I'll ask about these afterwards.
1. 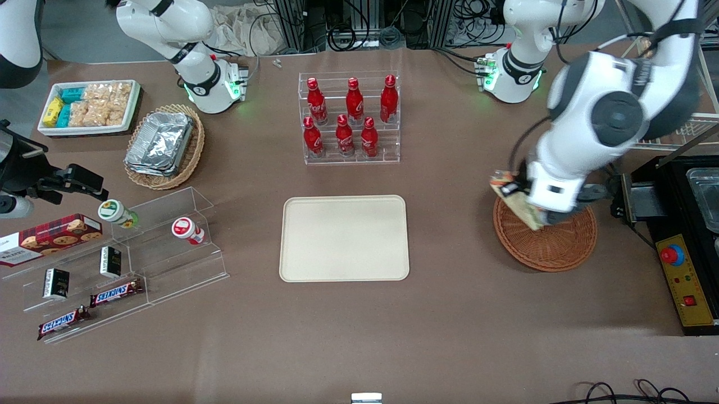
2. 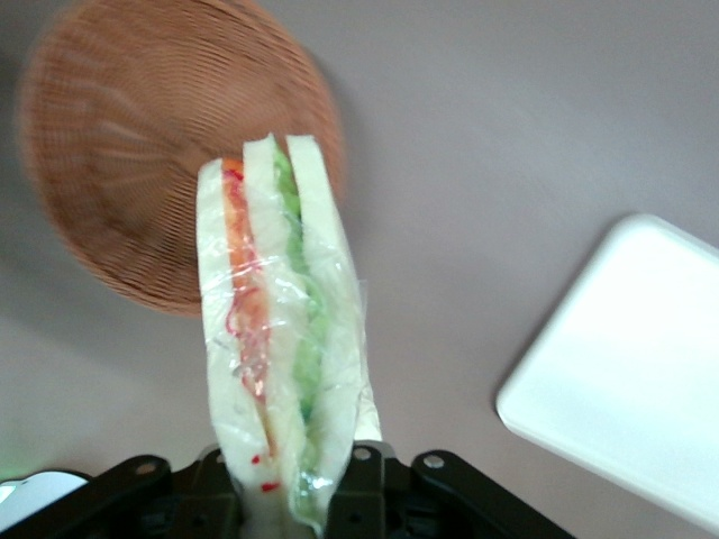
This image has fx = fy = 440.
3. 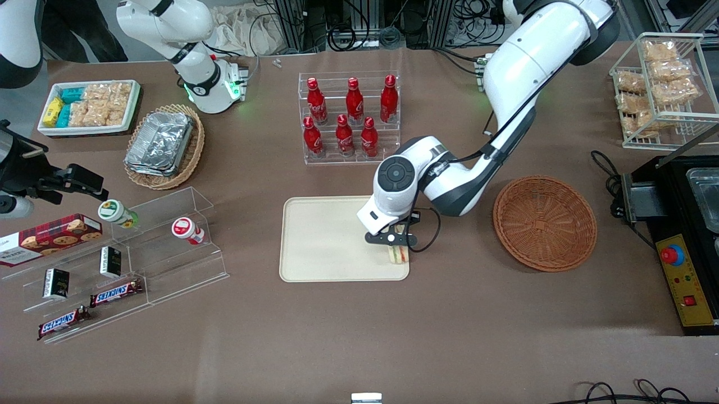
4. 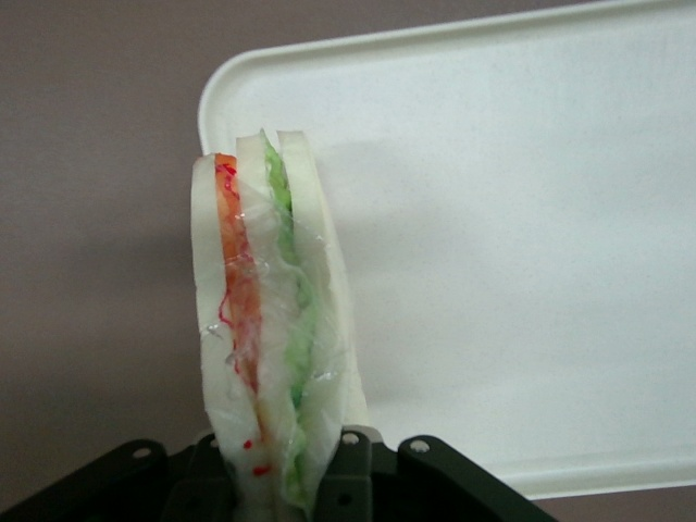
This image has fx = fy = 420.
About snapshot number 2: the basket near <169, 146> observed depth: 43.1 cm
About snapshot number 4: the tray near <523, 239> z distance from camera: 23.0 cm
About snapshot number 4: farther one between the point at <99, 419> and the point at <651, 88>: the point at <99, 419>
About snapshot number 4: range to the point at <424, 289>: 23.7 cm
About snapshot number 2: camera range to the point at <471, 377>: 48.6 cm
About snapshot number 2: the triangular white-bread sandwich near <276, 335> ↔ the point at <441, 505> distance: 5.7 cm
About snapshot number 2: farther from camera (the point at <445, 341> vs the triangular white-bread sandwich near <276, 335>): the point at <445, 341>
